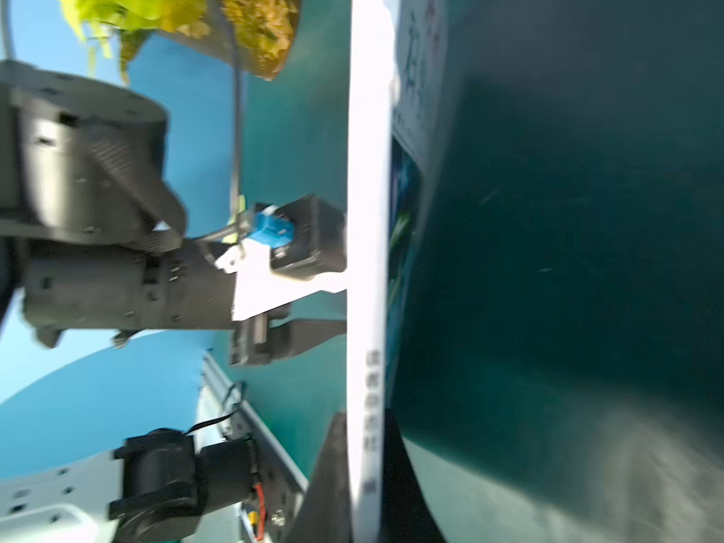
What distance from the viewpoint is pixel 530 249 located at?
170mm

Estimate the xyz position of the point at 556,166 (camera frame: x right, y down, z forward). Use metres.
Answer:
(0.102, -0.052, 0.164)

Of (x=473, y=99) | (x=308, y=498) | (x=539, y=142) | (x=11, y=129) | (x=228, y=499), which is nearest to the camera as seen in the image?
(x=308, y=498)

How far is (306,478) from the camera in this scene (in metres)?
0.31

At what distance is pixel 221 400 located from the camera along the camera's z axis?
0.52 m

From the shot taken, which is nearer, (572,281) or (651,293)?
(651,293)

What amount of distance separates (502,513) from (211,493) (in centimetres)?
30.8

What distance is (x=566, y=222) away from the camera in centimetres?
15.9

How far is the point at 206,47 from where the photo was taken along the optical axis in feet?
1.38

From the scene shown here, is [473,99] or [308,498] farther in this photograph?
[473,99]

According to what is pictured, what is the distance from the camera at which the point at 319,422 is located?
0.986ft

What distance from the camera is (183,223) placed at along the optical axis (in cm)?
17.2

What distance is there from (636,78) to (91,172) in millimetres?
252

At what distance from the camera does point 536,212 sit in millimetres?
169

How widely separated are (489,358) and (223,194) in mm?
611

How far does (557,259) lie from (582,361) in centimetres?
4.7

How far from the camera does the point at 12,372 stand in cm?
48.5

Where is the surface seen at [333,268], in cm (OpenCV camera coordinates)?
(-1.4, -0.2, 14.9)

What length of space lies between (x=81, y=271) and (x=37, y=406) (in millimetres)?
574

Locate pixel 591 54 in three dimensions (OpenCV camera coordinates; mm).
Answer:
(116, -103, 157)

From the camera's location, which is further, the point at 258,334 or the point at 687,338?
the point at 258,334

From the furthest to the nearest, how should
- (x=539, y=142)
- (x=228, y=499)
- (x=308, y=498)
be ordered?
(x=228, y=499) → (x=539, y=142) → (x=308, y=498)

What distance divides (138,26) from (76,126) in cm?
38.7
